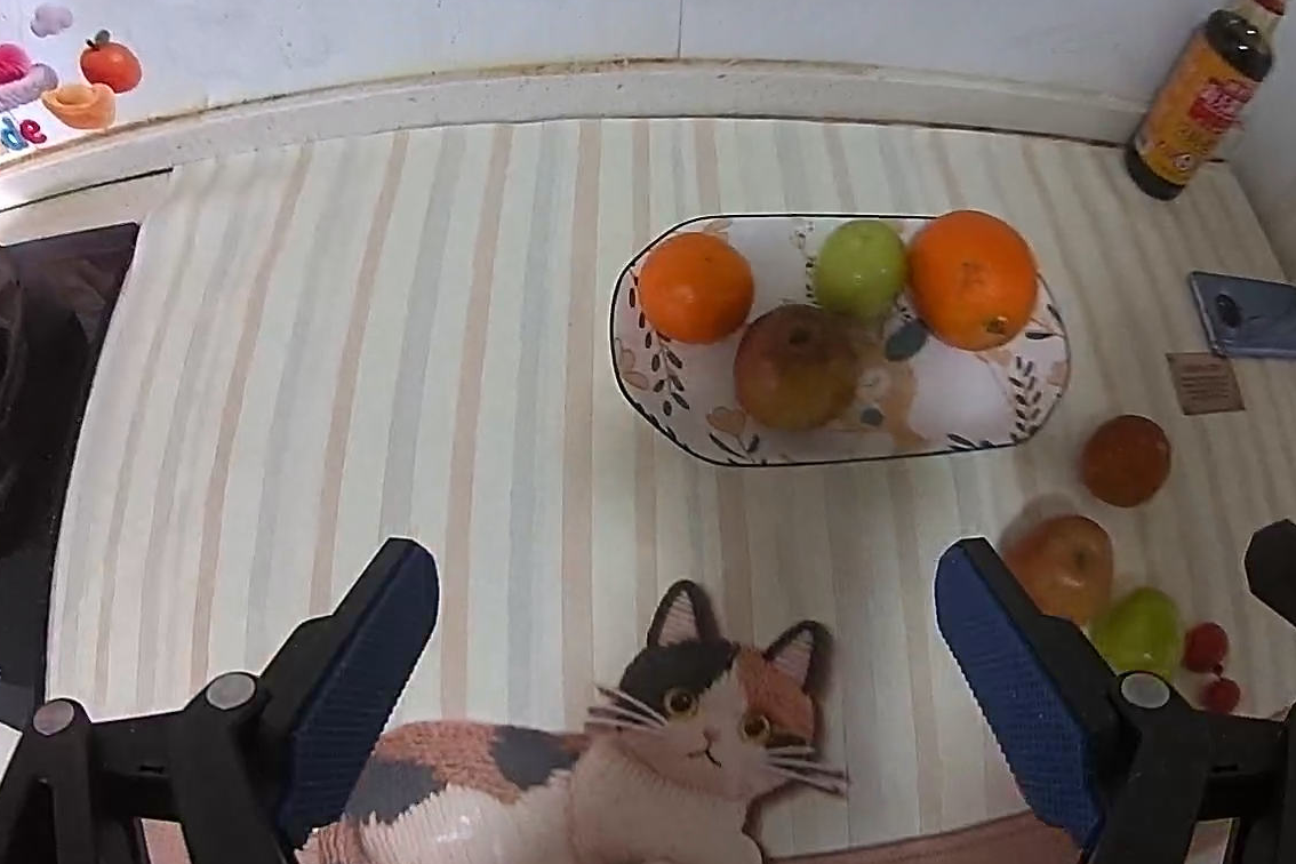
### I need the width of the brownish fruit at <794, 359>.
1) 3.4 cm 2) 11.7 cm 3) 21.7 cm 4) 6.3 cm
4

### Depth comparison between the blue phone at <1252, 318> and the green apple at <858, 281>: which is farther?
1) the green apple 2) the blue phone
2

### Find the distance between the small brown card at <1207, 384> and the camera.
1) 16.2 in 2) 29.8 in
1

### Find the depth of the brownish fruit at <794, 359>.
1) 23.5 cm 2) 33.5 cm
2

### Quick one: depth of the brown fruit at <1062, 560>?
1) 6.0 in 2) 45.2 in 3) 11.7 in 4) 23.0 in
3

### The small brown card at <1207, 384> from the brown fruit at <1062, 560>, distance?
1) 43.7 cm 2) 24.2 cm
2

